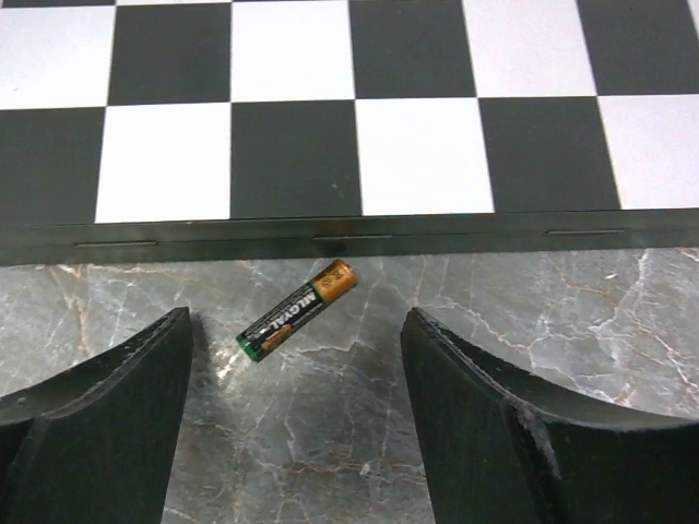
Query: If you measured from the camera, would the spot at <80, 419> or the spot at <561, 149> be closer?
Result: The spot at <80, 419>.
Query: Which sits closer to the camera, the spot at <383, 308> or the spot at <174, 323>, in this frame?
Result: The spot at <174, 323>.
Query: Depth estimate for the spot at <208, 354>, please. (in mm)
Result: Approx. 148mm.
